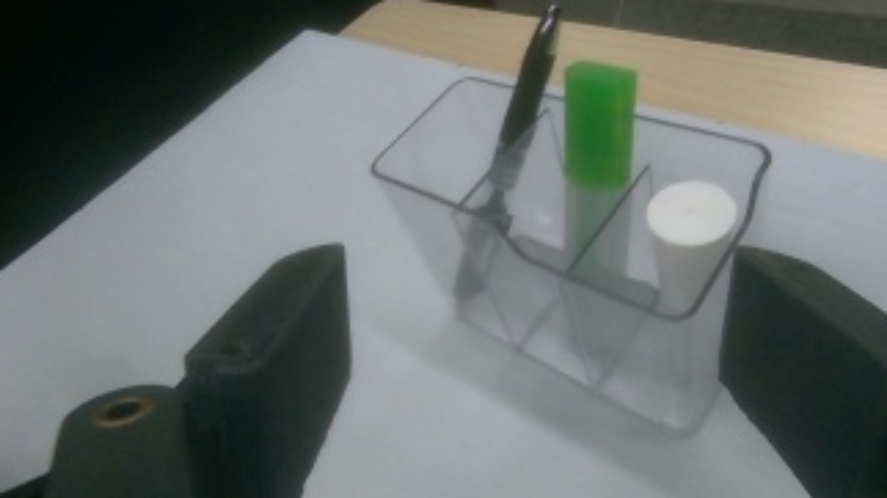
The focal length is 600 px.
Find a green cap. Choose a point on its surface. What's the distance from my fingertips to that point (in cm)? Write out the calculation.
Where the fingertips would meet: pixel (528, 288), depth ≈ 11.2 cm
Green cap: pixel (601, 83), depth ≈ 19.8 cm
Ahead = object depth − fingertip depth = 19.8 − 11.2 = 8.6 cm
Right of the fingertips ≈ 3.1 cm
Down from the fingertips ≈ -6.1 cm
Straight-line distance = √(ahead² + right² + down²) = √(8.6² + 3.1² + (-6.1)²) = 11.0 cm
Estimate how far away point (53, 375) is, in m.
0.348
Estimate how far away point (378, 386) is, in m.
0.286
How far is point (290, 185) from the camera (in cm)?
40.7
